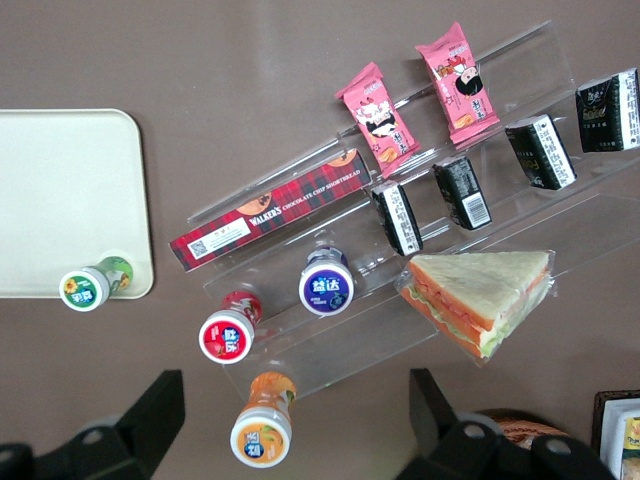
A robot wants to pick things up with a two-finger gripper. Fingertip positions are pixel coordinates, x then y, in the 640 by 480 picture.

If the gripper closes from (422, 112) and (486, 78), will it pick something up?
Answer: Yes

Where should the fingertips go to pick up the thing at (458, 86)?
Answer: [[424, 112], [483, 74]]

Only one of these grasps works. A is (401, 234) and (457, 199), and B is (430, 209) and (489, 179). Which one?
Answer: B

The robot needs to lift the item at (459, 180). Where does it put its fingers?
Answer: [[436, 202], [480, 181]]

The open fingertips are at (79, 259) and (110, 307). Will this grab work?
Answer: Yes

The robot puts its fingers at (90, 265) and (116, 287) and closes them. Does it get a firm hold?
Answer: No

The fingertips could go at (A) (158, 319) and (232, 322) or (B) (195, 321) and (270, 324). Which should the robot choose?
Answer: B

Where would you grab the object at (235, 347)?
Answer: [[202, 310], [262, 344]]

